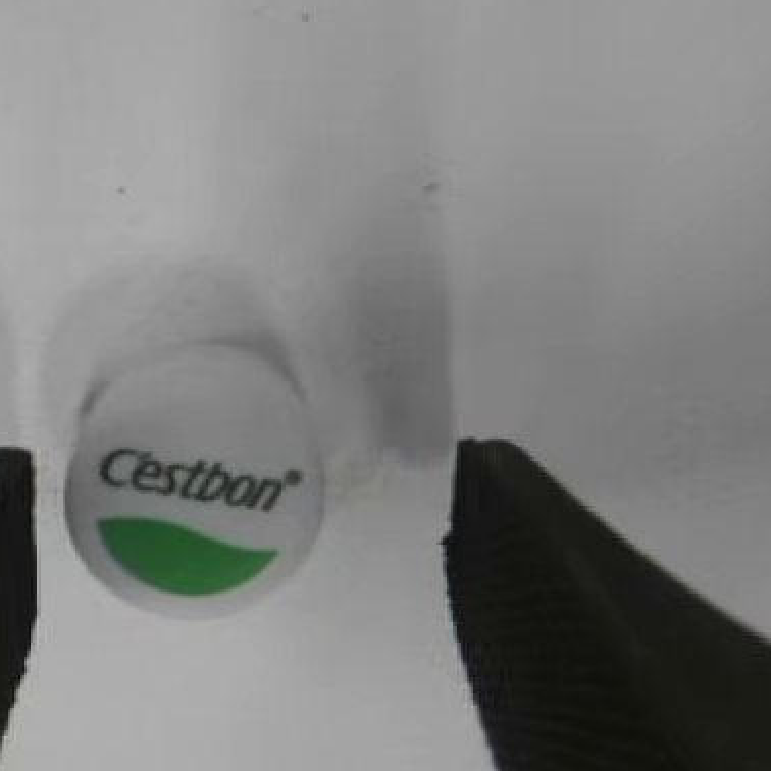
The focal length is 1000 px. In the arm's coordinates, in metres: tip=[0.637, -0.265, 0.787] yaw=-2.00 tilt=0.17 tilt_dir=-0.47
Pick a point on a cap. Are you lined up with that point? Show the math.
Cap: pixel (188, 502)
Spot straight below the gripper: (248, 521)
Offset right in the image ~ -0.007 m
Offset up in the image ~ 0.008 m
Image right, in the arm's axes = (cos(yaw), sin(yaw)) = (cos(-2.00), sin(-2.00)) = (-0.416, -0.909)
Image up, in the arm's axes = (-sin(yaw), cos(yaw)) = (0.909, -0.416)
Move = offset right * image right + offset up * image up = -0.007 * (-0.416, -0.909) + 0.008 * (0.909, -0.416) = (0.010, 0.003) m
New position = tip + move = (0.637, -0.265) + (0.010, 0.003) = (0.647, -0.262) m
Distance to move = sqrt(0.010**2 + 0.003**2) = 0.010 m
Lined up (within 0.02 m)? 0.010 < 0.02, so yes
